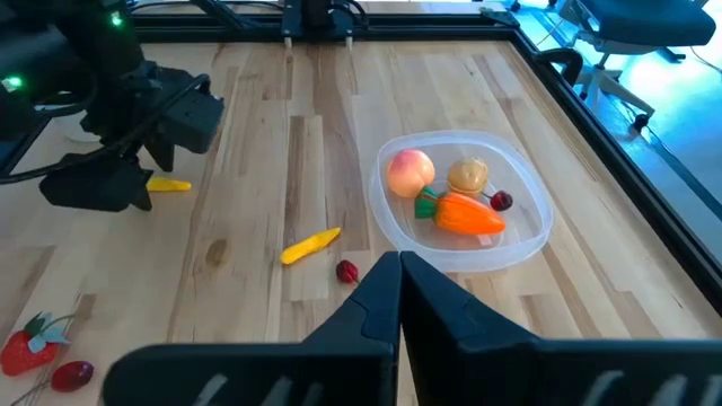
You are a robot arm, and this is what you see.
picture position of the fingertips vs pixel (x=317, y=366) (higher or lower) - Higher.
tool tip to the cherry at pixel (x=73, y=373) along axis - 11.1 cm.
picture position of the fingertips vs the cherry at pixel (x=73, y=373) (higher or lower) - Higher.
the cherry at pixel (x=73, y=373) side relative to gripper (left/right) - Left.
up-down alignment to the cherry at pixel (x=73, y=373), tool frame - 15.5 cm down.
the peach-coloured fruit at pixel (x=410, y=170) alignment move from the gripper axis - 3.5 cm right, 4.9 cm down.
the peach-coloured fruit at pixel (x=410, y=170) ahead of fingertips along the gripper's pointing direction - 28.9 cm.
